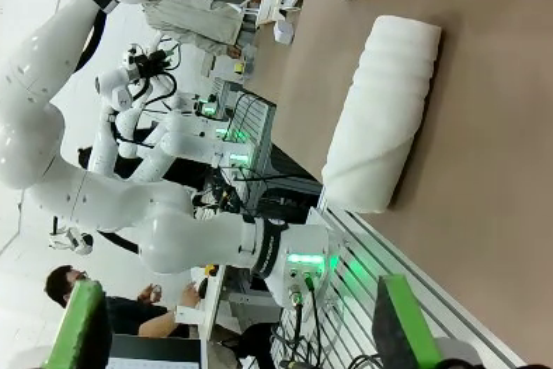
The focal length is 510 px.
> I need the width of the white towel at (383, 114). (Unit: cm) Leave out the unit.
8.5
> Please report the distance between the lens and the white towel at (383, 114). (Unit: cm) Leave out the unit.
50.9
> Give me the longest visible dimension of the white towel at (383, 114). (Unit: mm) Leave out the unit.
213
